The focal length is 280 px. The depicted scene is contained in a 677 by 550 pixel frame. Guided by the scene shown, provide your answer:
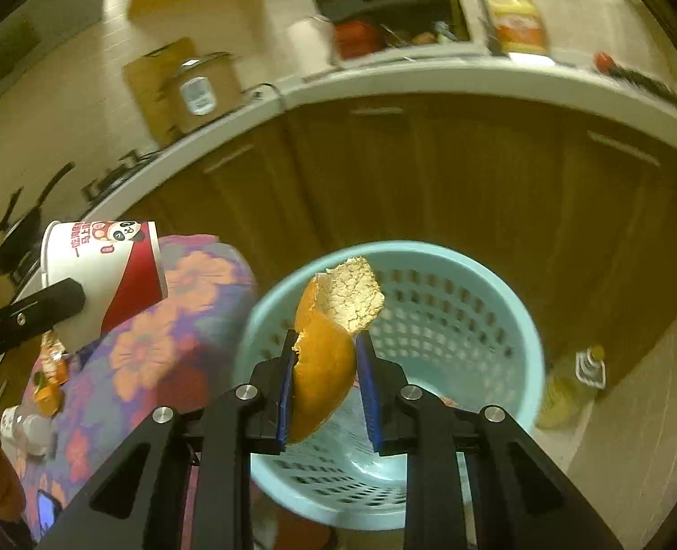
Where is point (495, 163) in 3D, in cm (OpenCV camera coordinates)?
(28.9, -20.3, 42.0)

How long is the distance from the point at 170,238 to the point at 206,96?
1.853 feet

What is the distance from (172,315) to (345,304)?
0.633ft

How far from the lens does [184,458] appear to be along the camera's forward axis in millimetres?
57

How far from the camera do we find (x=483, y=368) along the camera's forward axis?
256mm

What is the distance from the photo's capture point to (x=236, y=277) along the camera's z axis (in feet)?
0.890

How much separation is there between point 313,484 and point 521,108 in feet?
1.790

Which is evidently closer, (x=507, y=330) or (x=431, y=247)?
(x=507, y=330)

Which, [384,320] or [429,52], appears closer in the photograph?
[384,320]

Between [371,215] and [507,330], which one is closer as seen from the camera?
[507,330]

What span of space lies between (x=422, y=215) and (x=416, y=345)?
1.286ft

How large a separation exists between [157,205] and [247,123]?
0.293 m

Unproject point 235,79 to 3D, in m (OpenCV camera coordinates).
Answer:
(-0.337, -0.655, 0.709)

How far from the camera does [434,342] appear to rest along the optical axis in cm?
34.1

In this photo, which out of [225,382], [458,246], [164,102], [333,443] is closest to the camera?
[225,382]

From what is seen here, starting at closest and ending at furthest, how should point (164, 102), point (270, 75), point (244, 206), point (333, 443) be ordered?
1. point (333, 443)
2. point (244, 206)
3. point (164, 102)
4. point (270, 75)

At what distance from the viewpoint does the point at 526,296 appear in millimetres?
552

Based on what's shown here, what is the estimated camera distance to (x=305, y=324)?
0.120 meters

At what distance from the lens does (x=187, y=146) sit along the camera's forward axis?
51.1cm

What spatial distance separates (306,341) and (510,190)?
502mm

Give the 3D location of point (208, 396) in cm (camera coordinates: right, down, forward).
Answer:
(-9.5, 9.0, 17.5)

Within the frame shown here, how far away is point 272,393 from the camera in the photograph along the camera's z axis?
80 millimetres

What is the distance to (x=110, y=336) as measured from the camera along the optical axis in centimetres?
24.9
